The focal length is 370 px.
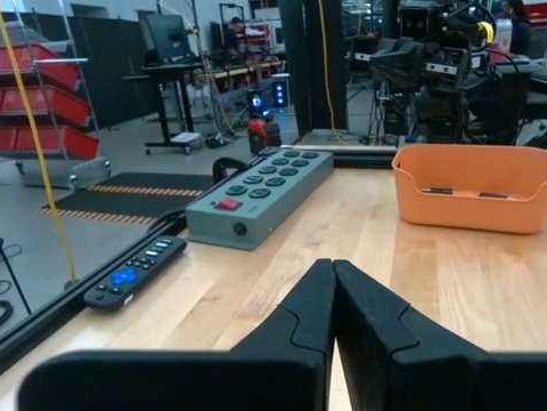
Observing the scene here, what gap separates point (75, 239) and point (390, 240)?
10.297 feet

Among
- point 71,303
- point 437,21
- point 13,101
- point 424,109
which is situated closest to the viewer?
point 71,303

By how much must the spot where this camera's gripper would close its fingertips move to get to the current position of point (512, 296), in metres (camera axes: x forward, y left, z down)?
(0.239, -0.219, 0.070)

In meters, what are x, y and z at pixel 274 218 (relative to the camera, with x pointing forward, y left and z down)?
(0.563, -0.002, 0.020)

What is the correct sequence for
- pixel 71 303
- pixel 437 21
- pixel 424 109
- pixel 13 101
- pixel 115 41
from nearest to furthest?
pixel 71 303 < pixel 437 21 < pixel 424 109 < pixel 13 101 < pixel 115 41

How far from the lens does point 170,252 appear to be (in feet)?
1.62

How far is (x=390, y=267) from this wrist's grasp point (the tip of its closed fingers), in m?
0.35

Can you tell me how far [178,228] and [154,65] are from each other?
4.42 m

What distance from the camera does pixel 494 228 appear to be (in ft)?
1.56

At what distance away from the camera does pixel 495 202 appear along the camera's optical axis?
460 mm

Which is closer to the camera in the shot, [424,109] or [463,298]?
[463,298]

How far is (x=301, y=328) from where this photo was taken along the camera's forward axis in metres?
0.06

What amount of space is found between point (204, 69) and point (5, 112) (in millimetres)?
2191

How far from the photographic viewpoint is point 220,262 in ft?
1.63

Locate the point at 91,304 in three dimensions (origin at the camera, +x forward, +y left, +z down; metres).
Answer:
(0.404, 0.191, 0.104)

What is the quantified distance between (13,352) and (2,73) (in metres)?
4.62

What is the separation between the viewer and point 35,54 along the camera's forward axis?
4.03 metres

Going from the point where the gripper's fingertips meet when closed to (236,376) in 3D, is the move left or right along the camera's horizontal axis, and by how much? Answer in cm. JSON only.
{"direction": "left", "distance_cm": 2.3}

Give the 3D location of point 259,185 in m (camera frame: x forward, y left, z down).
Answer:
(0.636, 0.023, -0.034)

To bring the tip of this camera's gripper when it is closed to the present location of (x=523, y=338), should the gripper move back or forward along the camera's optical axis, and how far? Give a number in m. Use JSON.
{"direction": "forward", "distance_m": 0.184}

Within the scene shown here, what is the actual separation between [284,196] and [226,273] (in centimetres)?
19.4

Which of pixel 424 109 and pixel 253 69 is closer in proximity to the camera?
pixel 424 109

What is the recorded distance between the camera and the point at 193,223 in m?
0.56

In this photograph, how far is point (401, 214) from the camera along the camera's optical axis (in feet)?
1.77

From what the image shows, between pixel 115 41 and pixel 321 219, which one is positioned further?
pixel 115 41

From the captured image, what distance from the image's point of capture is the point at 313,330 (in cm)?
6.2

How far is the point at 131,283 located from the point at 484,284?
388 mm
